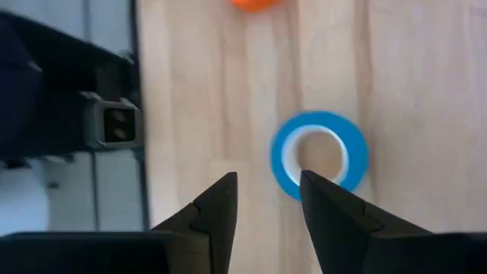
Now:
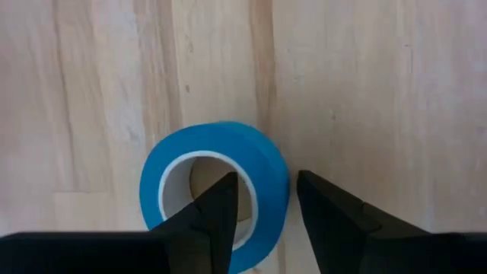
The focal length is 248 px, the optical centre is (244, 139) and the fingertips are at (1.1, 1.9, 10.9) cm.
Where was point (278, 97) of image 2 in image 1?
[374, 91]
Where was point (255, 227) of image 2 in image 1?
[348, 171]
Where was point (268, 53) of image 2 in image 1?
[367, 64]
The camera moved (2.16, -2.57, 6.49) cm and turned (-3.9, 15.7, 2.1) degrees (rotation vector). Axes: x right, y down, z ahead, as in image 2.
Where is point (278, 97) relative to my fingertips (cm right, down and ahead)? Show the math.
Same point in image 1: (374, 91)
Lens distortion: small
Without the rotation = (374, 91) rotated by (3.9, -15.7, -2.1) degrees = (296, 75)
Disparity in y = 75 - 97 = -22 px
Pixels from centre = 75 - 139 = -64 px
Depth = (focal length * move down - pixels from centre * move ahead) / disparity = (248 * (-2.57) - (-64) * 6.49) / (-22) = (-637.36 - (-415.36)) / (-22) = -222 / (-22) = 10.1 cm
Right of the camera = (x - centre x) * depth / focal length = (278 - 244) * 10.1 / 248 = 1.4 cm
Down from the camera = (y - centre y) * depth / focal length = (97 - 139) * 10.1 / 248 = -1.7 cm
Offset = (right, down, depth) - fingertips = (1.4, -1.7, 10.1) - (1.1, 1.9, 10.9) = (0.3, -3.6, -0.8) cm
Is that point where the fingertips would close? no
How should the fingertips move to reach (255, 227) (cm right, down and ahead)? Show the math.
Same point in image 1: (348, 171)
Lens distortion: small
Without the rotation = (348, 171) rotated by (3.9, -15.7, -2.1) degrees = (275, 150)
Disparity in y = 150 - 227 = -77 px
Pixels from centre = 150 - 139 = 11 px
Depth = (focal length * move down - pixels from centre * move ahead) / disparity = (248 * (-2.57) - 11 * 6.49) / (-77) = (-637.36 - 71.39) / (-77) = -708.75 / (-77) = 9.2 cm
Right of the camera = (x - centre x) * depth / focal length = (255 - 244) * 9.2 / 248 = 0.4 cm
Down from the camera = (y - centre y) * depth / focal length = (227 - 139) * 9.2 / 248 = 3.3 cm
Offset = (right, down, depth) - fingertips = (0.4, 3.3, 9.2) - (1.1, 1.9, 10.9) = (-0.7, 1.4, -1.7) cm
Is that point where the fingertips would close? yes
